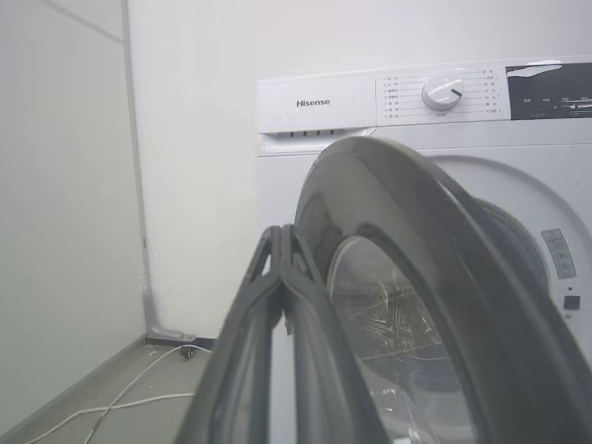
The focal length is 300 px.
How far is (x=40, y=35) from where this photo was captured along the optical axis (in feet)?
2.59

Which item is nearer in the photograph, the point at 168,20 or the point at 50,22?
the point at 50,22

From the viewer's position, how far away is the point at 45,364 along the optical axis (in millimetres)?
851

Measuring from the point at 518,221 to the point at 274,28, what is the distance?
0.98m

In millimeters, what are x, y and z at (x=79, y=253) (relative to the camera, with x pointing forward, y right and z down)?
(953, -692, 102)

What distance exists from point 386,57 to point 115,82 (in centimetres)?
95.4

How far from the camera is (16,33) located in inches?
28.84

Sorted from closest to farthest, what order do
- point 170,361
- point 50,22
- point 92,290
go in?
point 50,22 → point 92,290 → point 170,361

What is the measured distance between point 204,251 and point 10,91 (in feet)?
2.48

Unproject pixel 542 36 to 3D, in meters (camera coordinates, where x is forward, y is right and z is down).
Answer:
(0.882, 0.762, -0.574)

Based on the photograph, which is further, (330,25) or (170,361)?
(170,361)

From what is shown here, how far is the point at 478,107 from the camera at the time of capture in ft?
1.48

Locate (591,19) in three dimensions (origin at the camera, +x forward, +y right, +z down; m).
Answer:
(0.849, 0.904, -0.621)

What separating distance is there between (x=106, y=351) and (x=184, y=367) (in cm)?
28.1

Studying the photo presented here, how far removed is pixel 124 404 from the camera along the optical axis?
975 mm

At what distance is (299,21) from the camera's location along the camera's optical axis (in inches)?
39.71

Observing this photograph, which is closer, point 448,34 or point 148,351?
point 448,34

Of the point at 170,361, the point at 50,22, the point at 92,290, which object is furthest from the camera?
the point at 170,361

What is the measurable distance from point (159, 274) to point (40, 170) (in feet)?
1.97

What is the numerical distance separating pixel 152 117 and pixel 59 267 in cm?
62.5

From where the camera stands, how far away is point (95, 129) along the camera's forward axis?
0.98 meters

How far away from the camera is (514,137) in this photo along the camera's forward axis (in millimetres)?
441

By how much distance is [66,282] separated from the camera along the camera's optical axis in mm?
907
